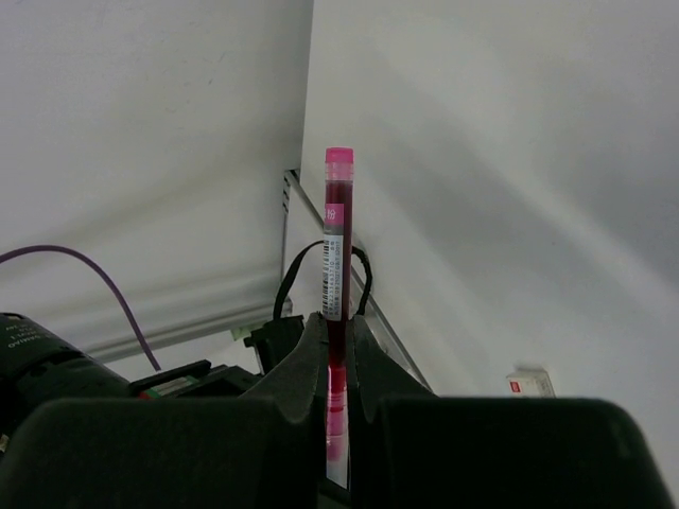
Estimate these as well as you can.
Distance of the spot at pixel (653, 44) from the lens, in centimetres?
20.9 cm

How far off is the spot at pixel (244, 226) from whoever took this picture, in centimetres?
83.9 cm

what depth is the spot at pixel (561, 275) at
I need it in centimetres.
28.7 cm

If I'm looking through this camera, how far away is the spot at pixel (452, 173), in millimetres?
366 mm

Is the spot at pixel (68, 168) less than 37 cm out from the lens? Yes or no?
no

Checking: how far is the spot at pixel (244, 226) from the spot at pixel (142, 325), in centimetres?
32.0 cm

